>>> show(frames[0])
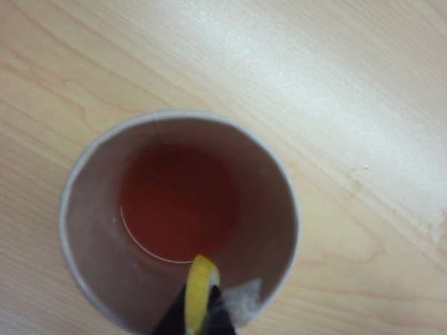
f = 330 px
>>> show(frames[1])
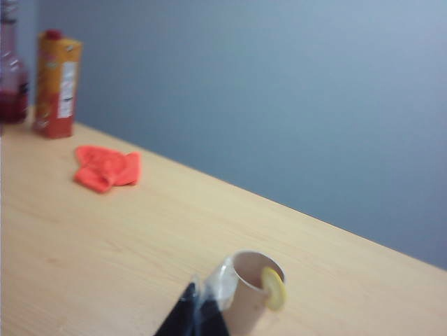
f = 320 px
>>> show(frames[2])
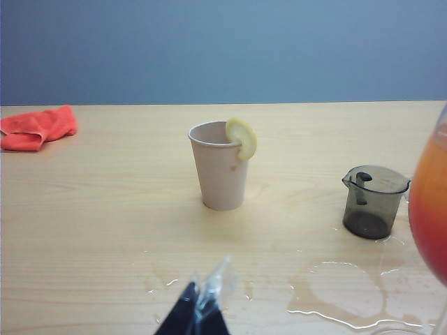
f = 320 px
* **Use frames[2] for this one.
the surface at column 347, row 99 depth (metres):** 0.772
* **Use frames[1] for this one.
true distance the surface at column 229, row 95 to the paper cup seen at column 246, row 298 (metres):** 1.157
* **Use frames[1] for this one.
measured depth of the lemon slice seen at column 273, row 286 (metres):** 0.388
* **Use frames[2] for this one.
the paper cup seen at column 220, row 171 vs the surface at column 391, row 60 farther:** surface at column 391, row 60
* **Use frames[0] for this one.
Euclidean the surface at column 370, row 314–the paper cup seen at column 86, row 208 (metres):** 0.194
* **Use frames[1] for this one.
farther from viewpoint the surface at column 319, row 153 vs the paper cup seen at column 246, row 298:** surface at column 319, row 153
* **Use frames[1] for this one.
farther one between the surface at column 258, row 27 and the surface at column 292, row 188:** surface at column 292, row 188
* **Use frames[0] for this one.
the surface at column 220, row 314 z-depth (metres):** 0.083
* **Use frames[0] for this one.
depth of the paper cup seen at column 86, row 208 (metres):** 0.118
